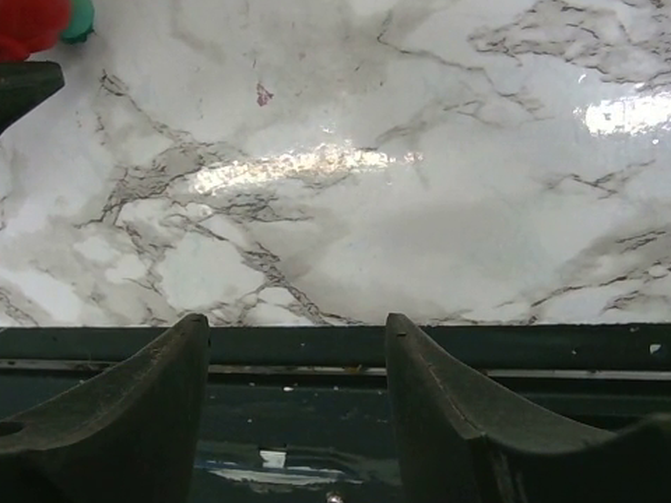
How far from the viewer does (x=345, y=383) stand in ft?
0.91

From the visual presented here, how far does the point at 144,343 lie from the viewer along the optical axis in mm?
300

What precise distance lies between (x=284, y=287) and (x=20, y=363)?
20.5cm

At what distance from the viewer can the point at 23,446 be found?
2.52 inches

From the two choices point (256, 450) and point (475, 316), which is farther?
point (256, 450)

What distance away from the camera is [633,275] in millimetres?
210

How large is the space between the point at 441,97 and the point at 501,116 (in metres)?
0.02

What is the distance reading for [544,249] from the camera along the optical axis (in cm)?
21.5

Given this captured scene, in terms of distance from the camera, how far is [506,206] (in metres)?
0.21

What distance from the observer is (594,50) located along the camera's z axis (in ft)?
0.59

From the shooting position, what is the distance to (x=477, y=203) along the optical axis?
0.21 metres

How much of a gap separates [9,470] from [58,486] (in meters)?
0.01

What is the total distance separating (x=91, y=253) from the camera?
278mm

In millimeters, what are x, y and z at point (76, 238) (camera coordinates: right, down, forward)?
(-133, -7, 276)

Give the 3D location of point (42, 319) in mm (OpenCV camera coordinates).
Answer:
(-170, 39, 312)

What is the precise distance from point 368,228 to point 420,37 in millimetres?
77

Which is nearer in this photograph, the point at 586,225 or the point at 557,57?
the point at 557,57

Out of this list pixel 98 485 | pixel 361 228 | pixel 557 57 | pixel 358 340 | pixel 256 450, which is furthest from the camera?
pixel 256 450

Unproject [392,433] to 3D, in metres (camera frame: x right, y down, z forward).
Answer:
(0.029, 0.093, 0.280)

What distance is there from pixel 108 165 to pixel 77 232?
46mm

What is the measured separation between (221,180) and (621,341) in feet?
0.59

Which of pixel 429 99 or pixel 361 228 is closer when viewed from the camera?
pixel 429 99

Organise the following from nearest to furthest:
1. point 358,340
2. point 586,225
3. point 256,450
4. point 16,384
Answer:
point 586,225 < point 358,340 < point 256,450 < point 16,384
